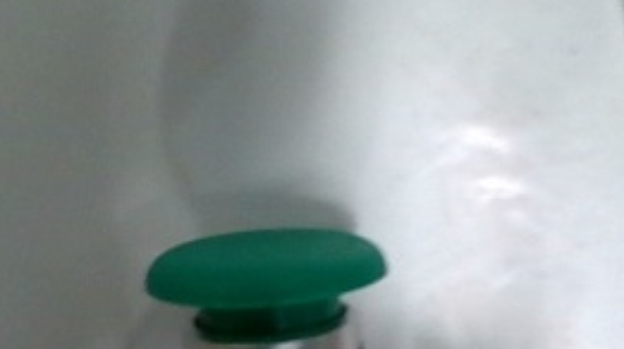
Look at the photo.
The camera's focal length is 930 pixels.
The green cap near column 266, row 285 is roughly 2.0 cm across.
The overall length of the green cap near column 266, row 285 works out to 3.8 cm.
